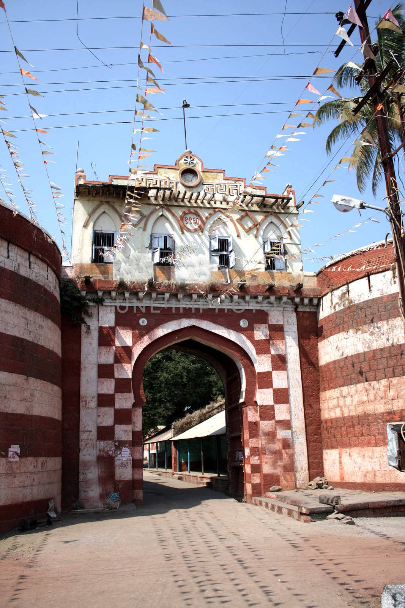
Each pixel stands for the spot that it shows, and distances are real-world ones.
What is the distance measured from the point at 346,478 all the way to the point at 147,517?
21.7 feet

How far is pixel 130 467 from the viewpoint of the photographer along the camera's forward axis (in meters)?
16.4

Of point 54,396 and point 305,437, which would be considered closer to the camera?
point 54,396

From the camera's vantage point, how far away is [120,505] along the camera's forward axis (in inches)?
627

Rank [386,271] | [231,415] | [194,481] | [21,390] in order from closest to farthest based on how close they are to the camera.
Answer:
[21,390]
[386,271]
[231,415]
[194,481]

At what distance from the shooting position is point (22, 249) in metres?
14.1

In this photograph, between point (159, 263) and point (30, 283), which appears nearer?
point (30, 283)

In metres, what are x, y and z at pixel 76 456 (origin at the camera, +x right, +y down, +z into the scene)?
(-3.95, 4.77, 16.17)

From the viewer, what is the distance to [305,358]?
19047 mm

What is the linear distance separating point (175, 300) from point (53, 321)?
178 inches

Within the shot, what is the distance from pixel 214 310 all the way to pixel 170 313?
1631 mm

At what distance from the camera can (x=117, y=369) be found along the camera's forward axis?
17.2 m

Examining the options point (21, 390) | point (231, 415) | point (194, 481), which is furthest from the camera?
point (194, 481)

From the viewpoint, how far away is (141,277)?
18.3m

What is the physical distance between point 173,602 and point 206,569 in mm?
1751

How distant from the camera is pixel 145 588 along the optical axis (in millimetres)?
7617

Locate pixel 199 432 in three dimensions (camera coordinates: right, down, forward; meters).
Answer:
(-0.14, 6.99, 28.06)

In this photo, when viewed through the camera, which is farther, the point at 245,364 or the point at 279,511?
the point at 245,364

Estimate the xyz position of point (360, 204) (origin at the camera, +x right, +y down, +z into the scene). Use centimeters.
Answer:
(251, -158, 818)

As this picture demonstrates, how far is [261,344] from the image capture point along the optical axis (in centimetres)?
1875

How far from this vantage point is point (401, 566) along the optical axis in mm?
8141

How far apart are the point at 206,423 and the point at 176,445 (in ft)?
17.1

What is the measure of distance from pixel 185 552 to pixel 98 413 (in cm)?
747
